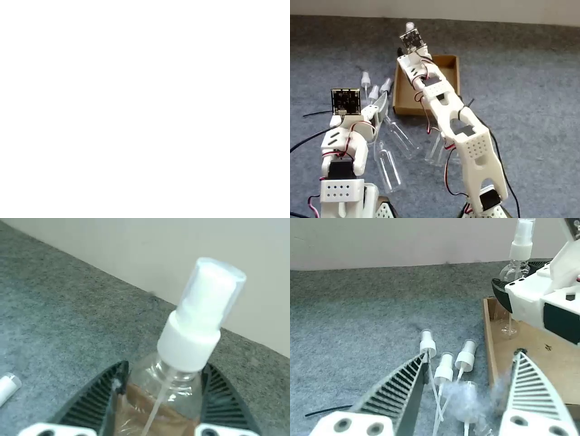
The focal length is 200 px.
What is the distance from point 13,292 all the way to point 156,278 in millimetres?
189

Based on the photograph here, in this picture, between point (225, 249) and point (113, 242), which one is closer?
point (225, 249)

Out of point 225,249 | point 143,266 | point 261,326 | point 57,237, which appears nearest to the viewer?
point 225,249

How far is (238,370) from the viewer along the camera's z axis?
0.227 m

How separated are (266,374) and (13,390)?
0.250 m

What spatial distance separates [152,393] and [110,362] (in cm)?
12.5

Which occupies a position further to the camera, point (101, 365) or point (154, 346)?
point (154, 346)

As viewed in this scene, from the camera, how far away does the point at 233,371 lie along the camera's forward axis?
0.739 ft

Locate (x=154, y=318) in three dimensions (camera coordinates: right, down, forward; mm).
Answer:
(6, -11, 268)

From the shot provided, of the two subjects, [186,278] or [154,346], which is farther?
[186,278]

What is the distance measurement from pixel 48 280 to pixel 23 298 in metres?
0.046

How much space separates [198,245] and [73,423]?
224 millimetres

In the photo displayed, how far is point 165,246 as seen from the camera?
0.848 feet

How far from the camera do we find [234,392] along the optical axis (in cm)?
9.6

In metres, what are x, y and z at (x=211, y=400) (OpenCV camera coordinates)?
(0.027, 0.032, 0.089)

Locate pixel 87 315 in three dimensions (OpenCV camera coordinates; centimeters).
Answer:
(-7.7, -1.5, 25.5)

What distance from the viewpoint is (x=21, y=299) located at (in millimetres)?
257

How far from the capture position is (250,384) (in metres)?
0.216

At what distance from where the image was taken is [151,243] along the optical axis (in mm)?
266

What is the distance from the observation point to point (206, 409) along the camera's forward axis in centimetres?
8.3

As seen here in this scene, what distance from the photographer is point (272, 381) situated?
222 millimetres

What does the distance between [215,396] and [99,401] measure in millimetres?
51

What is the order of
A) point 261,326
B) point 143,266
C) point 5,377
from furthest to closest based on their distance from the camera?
point 143,266
point 261,326
point 5,377
